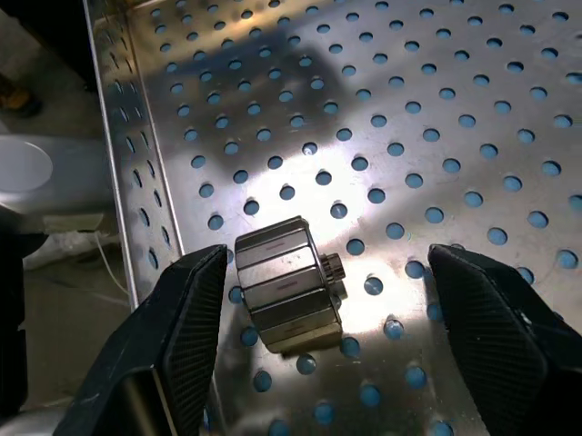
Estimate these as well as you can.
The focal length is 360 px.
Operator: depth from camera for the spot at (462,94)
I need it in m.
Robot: about 0.133 metres
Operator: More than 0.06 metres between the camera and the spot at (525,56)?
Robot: yes
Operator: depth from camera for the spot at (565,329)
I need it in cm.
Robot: about 6.2 centimetres
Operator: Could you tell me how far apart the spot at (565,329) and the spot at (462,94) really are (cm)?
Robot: about 9.8 centimetres
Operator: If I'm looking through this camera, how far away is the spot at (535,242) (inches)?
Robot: about 4.3 inches
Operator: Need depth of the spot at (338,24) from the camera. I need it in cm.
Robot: about 15.8 centimetres
